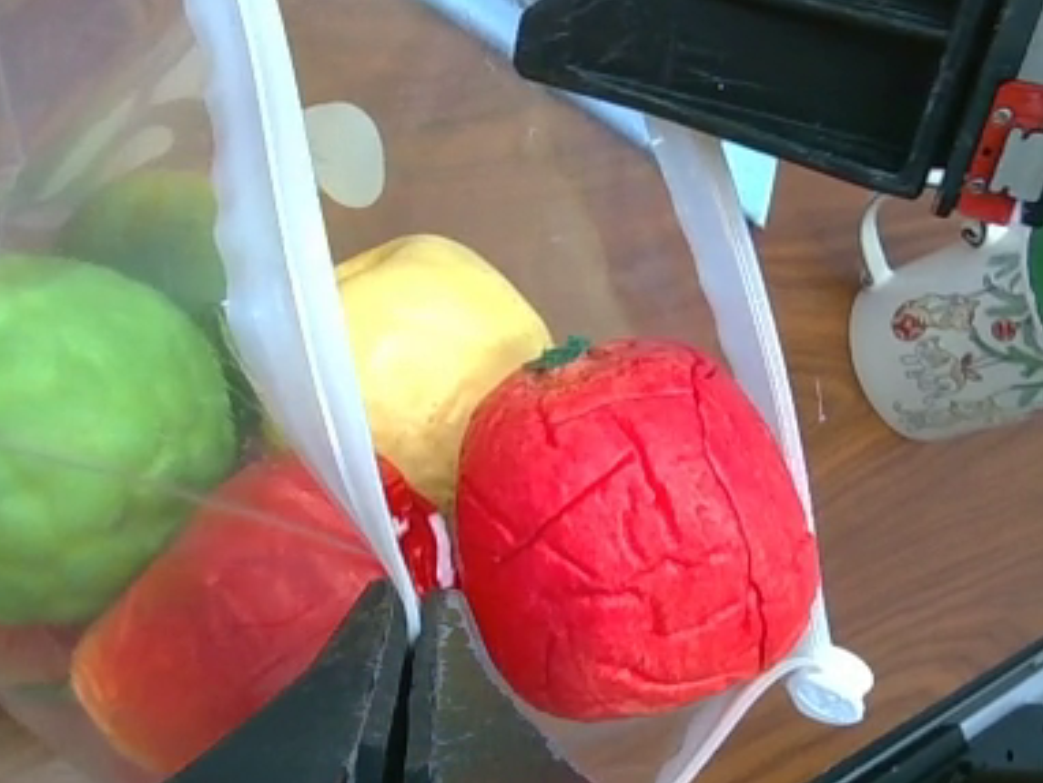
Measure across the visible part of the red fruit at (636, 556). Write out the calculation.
Actual size ≈ 6.7 cm
Edge pixels: (560, 346), (690, 703)
Size in the image = sqrt((690 - 560)^2 + (703 - 346)^2) = 380 px
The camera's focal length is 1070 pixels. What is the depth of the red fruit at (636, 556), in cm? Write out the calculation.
Distance = focal length * actual size / size in the image = 1070 * 6.7 / 380 = 18.9 cm
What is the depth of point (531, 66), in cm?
20.1
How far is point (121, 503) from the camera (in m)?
0.202
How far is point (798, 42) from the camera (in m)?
0.175
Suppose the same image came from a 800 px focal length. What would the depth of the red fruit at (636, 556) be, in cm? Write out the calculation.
Distance = focal length * actual size / size in the image = 800 * 6.7 / 380 = 14.1 cm
